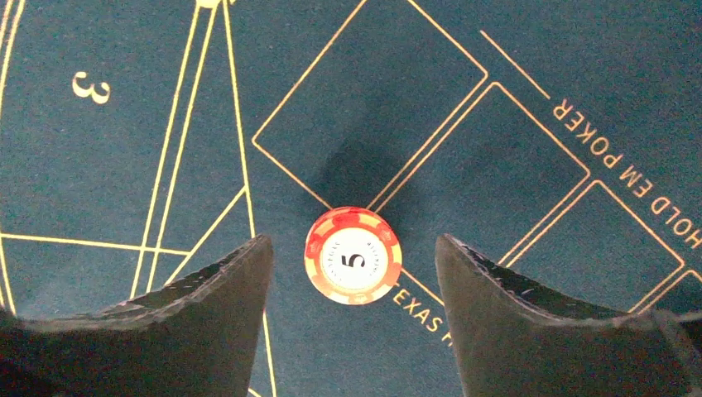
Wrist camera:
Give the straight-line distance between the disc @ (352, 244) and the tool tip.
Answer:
The disc @ (352, 244) is 0.005 m away.
